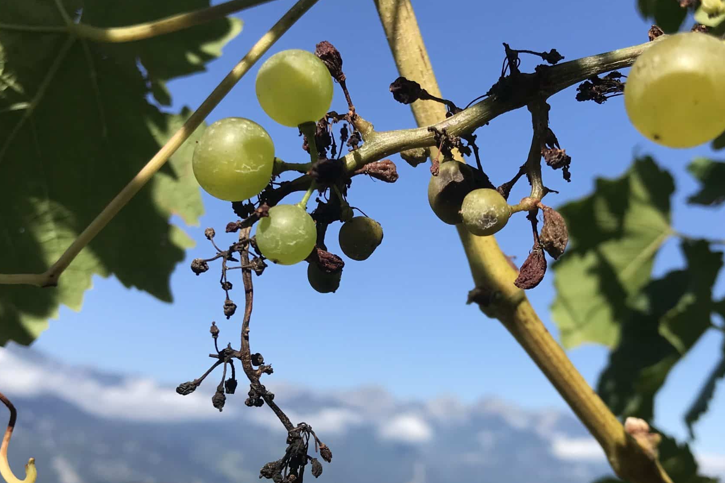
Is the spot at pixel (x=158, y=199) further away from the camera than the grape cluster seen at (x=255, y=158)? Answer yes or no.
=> Yes.
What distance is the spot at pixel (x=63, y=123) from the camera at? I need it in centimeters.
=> Looks like 23 cm.
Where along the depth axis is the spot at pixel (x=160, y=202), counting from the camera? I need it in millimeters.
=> Estimated at 254 mm.
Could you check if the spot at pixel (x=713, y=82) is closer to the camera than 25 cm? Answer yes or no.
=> Yes.
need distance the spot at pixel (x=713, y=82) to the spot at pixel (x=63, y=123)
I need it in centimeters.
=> Best guess: 17 cm.
